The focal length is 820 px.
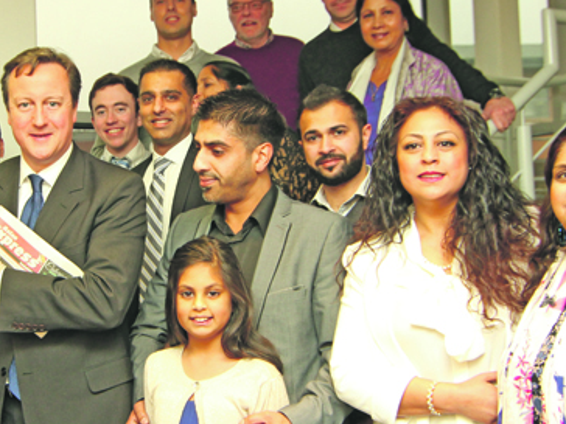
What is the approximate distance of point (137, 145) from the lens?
335 cm

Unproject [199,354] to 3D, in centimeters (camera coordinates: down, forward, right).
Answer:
(38, 219, -22)

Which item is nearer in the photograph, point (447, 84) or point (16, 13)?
point (447, 84)

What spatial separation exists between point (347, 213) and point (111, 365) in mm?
927

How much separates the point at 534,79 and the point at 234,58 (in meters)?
1.44

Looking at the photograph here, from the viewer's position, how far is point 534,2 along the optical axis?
6549 mm

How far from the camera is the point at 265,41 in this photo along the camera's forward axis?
4261 mm

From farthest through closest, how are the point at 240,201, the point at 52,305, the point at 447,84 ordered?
the point at 447,84, the point at 240,201, the point at 52,305

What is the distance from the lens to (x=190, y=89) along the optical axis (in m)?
3.05

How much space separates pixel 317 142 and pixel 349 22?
4.52 feet

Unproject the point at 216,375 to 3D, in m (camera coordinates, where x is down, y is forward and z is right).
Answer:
(0.43, 2.14, -0.17)

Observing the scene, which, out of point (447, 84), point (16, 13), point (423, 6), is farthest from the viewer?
point (423, 6)

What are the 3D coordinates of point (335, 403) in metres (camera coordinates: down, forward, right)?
(0.49, 2.15, 0.13)

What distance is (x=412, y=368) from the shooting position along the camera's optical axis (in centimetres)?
207

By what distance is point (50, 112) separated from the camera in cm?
221

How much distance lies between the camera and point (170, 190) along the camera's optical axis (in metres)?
2.89

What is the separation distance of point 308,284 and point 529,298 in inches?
21.5

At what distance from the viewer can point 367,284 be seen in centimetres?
213

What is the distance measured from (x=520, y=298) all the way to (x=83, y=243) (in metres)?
1.14

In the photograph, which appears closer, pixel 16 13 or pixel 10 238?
pixel 10 238

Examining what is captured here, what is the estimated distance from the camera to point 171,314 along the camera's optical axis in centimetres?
225

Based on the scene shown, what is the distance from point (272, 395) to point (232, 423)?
128 mm

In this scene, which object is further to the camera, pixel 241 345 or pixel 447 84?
pixel 447 84
